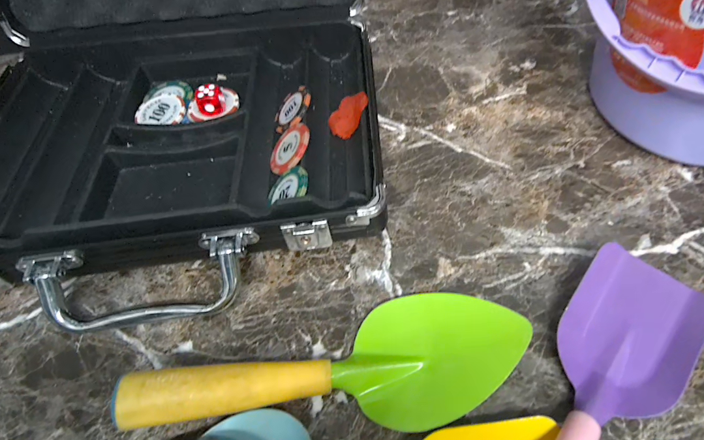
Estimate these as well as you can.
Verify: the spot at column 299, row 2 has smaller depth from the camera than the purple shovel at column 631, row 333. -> No.
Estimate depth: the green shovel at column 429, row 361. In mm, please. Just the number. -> 250
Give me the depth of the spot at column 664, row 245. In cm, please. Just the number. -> 26.4
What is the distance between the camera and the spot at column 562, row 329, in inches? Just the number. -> 9.3
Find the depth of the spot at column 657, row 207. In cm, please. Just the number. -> 28.0
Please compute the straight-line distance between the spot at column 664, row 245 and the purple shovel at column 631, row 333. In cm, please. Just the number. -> 7.4
